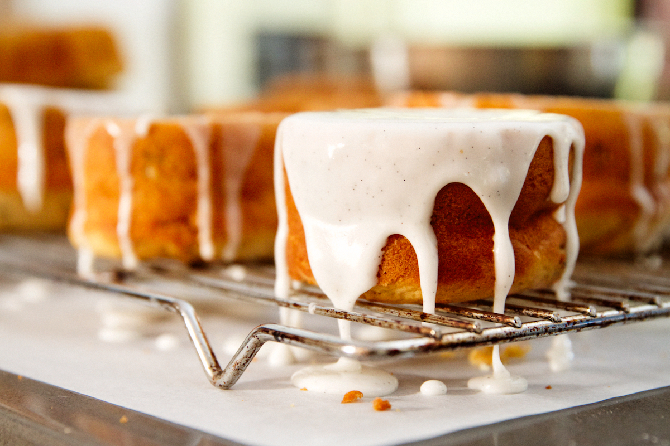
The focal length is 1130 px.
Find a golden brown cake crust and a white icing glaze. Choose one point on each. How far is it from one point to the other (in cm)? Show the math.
Golden brown cake crust: at (463, 243), depth ≈ 28.7 cm
White icing glaze: at (403, 188), depth ≈ 27.9 cm
Gap across the image ≈ 2.1 cm
Depth gap = 28.7 - 27.9 = 0.8 cm
Distance = √(gap across the image² + depth gap²) = √(2.1² + 0.8²) = 2.2 cm
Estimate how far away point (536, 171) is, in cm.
29.0
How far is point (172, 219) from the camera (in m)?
0.369
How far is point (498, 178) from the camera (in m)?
0.280
